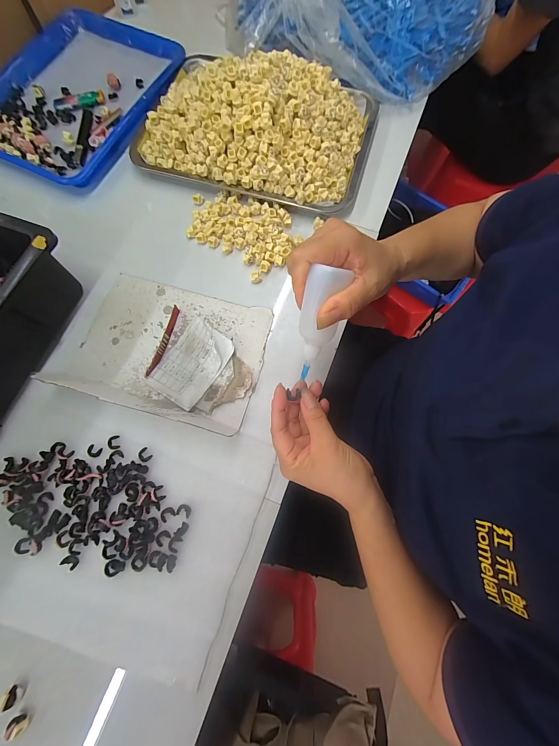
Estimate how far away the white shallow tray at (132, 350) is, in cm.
34.7
